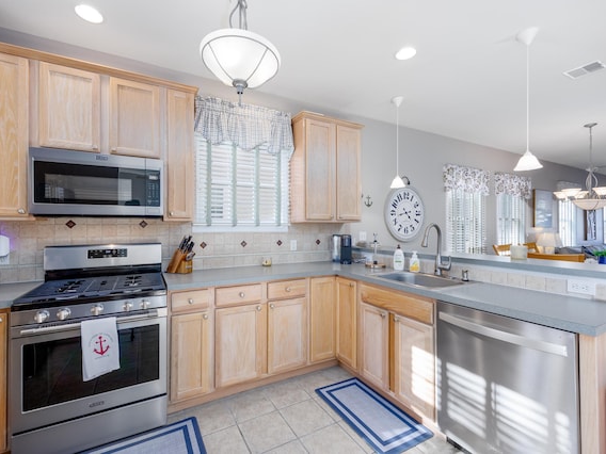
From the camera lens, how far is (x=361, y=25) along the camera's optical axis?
2.02m

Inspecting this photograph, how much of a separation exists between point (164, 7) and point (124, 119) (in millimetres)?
810

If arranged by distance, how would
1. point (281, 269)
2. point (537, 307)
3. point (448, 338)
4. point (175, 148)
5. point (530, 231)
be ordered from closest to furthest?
point (537, 307), point (448, 338), point (175, 148), point (281, 269), point (530, 231)

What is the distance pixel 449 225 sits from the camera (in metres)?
4.62

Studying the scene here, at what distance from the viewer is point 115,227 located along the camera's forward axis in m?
2.27

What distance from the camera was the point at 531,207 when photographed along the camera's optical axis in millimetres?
5936

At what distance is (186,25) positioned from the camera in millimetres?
1982

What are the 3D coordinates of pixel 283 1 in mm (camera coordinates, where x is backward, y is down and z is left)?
(-1775, -1406, 129)

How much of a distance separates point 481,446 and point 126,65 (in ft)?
12.1

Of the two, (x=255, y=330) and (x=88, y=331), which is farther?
(x=255, y=330)

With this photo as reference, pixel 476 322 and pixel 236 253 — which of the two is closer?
pixel 476 322

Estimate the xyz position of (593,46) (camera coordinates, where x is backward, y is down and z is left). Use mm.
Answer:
(-2322, -1390, -2223)

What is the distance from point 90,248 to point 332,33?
244 centimetres

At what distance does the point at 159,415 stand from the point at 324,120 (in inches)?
114

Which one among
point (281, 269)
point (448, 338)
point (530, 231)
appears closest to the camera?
point (448, 338)

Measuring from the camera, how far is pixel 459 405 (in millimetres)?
1721

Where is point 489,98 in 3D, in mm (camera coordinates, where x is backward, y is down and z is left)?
(-3287, -1426, -2051)

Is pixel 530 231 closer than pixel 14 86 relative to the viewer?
No

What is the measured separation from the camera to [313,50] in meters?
2.31

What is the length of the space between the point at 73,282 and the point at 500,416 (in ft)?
8.93

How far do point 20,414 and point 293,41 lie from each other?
117 inches

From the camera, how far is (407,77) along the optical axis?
279 centimetres

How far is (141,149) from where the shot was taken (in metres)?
2.13
